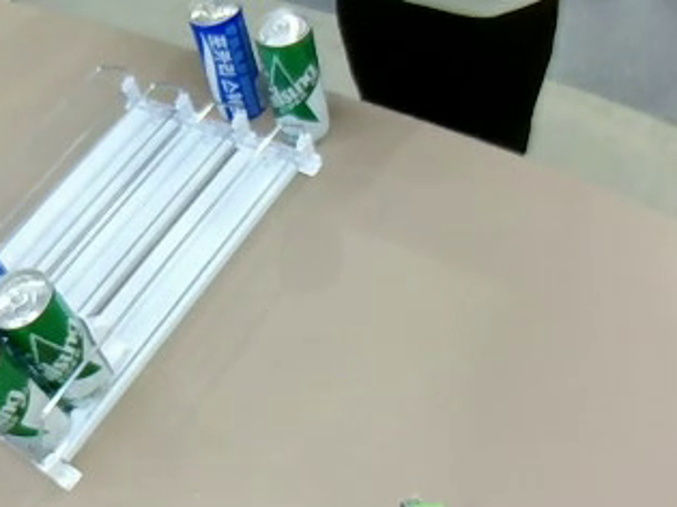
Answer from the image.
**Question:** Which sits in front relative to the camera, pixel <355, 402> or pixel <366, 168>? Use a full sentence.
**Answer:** Between pixel <355, 402> and pixel <366, 168>, the one more in the foreground is pixel <355, 402>.

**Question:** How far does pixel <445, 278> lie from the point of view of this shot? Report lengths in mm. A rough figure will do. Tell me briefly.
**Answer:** Pixel <445, 278> lies at roughly 655 mm from the camera.

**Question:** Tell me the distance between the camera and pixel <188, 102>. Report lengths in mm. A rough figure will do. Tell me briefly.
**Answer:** Pixel <188, 102> appears at a camera distance of 780 mm.

